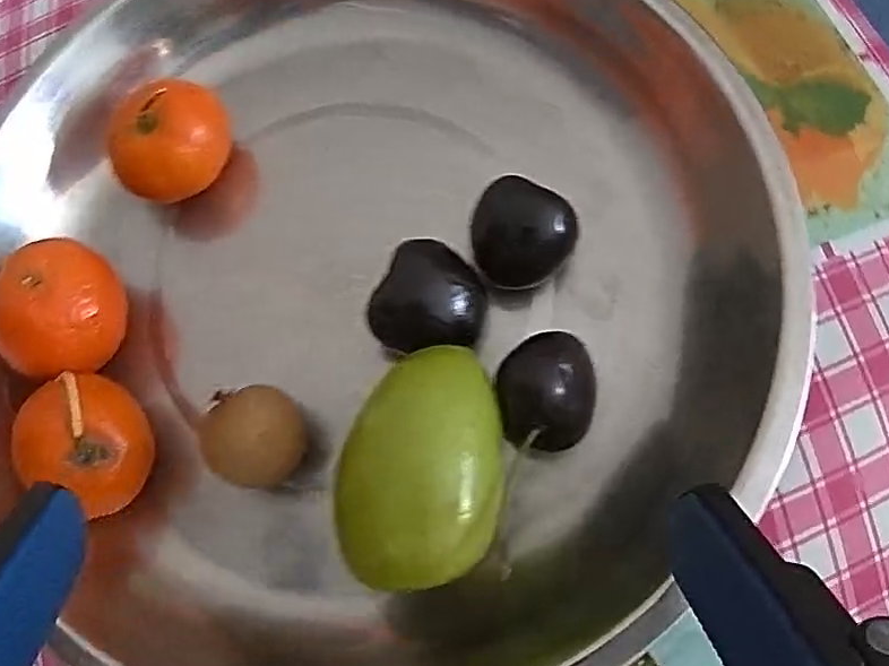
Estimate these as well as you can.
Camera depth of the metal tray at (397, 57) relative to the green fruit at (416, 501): farther.
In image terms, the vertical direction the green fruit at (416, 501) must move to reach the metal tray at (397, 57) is up.
